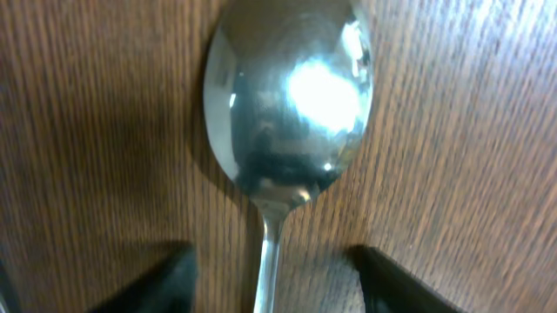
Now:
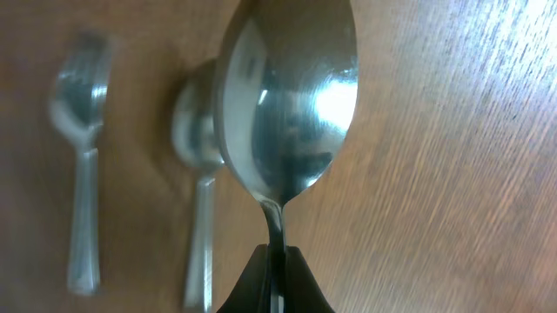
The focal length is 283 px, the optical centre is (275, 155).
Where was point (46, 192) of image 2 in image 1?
out of view
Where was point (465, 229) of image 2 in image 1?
[484, 247]
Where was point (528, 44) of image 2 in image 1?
out of view
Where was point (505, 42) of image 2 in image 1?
out of view
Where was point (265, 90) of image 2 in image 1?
moved
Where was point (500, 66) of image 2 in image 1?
out of view
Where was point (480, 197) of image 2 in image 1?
[511, 186]
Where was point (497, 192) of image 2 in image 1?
[544, 173]
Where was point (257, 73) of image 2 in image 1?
moved
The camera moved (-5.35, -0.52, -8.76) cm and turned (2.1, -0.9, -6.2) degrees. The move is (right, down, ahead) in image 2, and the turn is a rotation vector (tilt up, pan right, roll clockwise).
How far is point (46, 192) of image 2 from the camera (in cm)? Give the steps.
Match in image 1: out of view, so can't triangulate
Estimated depth ≈ 19.5 cm
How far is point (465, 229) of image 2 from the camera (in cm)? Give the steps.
Match in image 1: (484, 247)
Lens distortion: small
With the camera's turn undone = (484, 247) rotated by (-2.1, 0.9, 6.2) degrees = (482, 283)
Shift in y = 283 - 229 = 54 px
Pixels from centre = 283 - 155 = 128 px
Depth = (focal length * move down - pixels from centre * move ahead) / shift = (283 * (-0.52) - 128 * (-8.76)) / 54 = (-147.16 - (-1121.28)) / 54 = 974.12 / 54 = 18.0 cm
